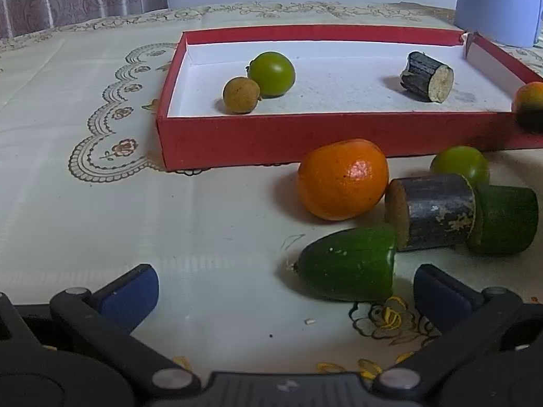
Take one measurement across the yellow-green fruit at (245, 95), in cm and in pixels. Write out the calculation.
Actual span ~ 2.6 cm
Edge pixels: (222, 95), (259, 95)
Span in the image = 259 - 222 = 37 px
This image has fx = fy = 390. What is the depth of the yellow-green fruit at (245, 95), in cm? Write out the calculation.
Depth = focal length * actual span / span in the image = 390 * 2.6 / 37 = 27.4 cm
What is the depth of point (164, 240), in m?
0.18
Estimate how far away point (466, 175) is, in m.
0.19
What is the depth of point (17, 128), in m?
0.27
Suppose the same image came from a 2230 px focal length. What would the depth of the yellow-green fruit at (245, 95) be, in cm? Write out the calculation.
Depth = focal length * actual span / span in the image = 2230 * 2.6 / 37 = 156.7 cm
